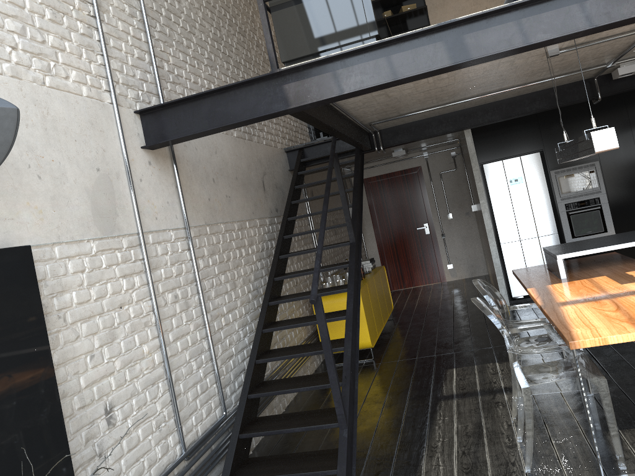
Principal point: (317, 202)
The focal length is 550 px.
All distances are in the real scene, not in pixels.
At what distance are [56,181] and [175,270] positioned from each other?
1101 mm

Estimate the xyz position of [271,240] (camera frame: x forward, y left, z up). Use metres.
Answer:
(5.49, 0.46, -0.38)

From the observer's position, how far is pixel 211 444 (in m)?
3.46

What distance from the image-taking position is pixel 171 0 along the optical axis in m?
4.39

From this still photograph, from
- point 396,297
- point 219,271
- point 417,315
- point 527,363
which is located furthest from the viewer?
point 396,297

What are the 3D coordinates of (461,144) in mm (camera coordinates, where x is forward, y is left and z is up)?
(9043, -2376, 950)

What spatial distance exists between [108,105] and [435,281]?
26.8 ft

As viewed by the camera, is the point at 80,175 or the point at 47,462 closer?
the point at 47,462

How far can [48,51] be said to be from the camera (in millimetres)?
2802

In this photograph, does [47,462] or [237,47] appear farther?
[237,47]

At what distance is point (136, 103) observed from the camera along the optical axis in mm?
3540

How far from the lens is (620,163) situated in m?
6.82

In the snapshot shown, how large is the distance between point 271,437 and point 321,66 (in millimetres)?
2859

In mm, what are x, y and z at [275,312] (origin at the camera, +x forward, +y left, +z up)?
(4506, 349, -906)

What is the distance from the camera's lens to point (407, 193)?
1042cm

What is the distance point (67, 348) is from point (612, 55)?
15.9 ft

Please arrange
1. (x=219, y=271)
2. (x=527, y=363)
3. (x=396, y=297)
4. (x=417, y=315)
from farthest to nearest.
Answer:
(x=396, y=297) → (x=417, y=315) → (x=527, y=363) → (x=219, y=271)

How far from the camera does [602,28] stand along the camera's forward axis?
287 cm

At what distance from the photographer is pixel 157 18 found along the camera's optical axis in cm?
408

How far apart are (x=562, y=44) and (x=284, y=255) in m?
2.79

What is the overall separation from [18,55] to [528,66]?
12.2 ft

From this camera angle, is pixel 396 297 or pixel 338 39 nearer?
pixel 338 39

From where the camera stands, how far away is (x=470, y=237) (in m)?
10.1
